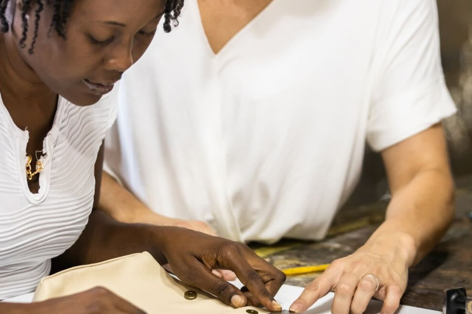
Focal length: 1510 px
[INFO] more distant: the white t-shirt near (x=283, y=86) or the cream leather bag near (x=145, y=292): The white t-shirt
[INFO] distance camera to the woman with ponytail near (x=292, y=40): 1827 millimetres
